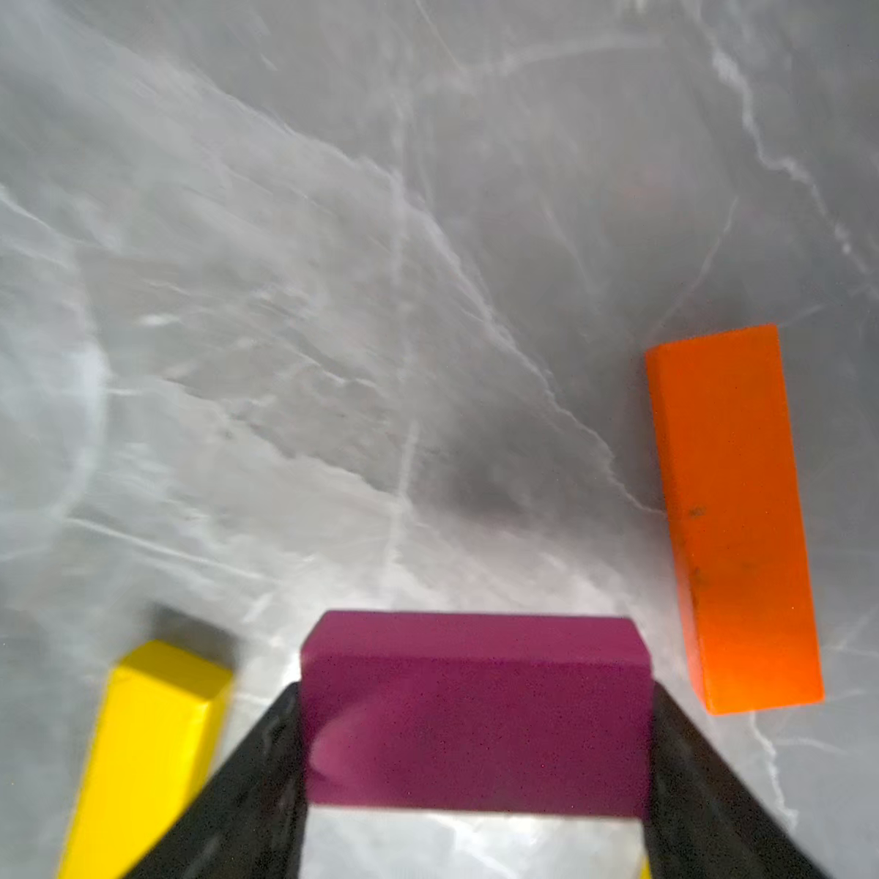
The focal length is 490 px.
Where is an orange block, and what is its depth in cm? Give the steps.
Position in the image: (717, 376)
Edges: (710, 336), (761, 708)
Size in the image = √((761 - 710)² + (708 - 336)²) = 375 px
True size ≈ 8.8 cm
Depth = focal length × true size / size in the image = 490 × 8.8 / 375 = 11.5 cm
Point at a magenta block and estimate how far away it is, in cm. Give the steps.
Position in the image: (468, 712)
Edges: (301, 706), (650, 718)
Size in the image = √((650 - 301)² + (718 - 706)²) = 349 px
True size ≈ 6.0 cm
Depth = focal length × true size / size in the image = 490 × 6.0 / 349 = 8.4 cm
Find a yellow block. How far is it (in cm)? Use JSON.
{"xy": [170, 694], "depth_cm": 13.7}
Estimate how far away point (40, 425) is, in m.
0.151
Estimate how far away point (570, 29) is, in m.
0.133
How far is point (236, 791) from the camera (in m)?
0.073
